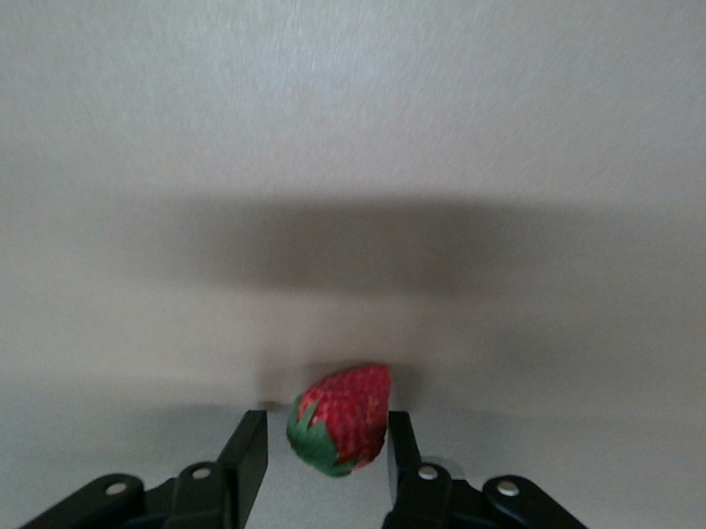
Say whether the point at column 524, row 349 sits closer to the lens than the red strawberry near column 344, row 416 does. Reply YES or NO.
NO
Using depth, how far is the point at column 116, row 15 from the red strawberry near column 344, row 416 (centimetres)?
13.1 cm
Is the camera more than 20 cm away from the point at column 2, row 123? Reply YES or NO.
NO
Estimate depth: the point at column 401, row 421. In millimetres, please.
152 mm
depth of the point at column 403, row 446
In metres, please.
0.134 m
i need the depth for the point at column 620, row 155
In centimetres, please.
13.2 cm
